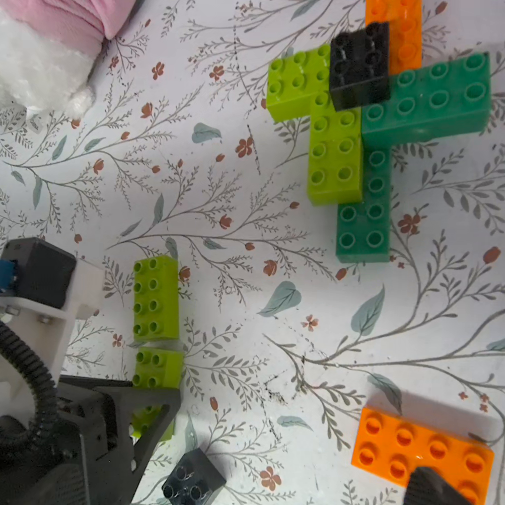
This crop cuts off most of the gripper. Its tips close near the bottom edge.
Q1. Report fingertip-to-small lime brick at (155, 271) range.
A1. 0.209 meters

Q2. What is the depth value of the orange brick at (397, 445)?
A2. 0.184 meters

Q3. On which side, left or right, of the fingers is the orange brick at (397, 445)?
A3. right

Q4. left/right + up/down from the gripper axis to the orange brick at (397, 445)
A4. 0.082 meters to the right, then 0.063 meters down

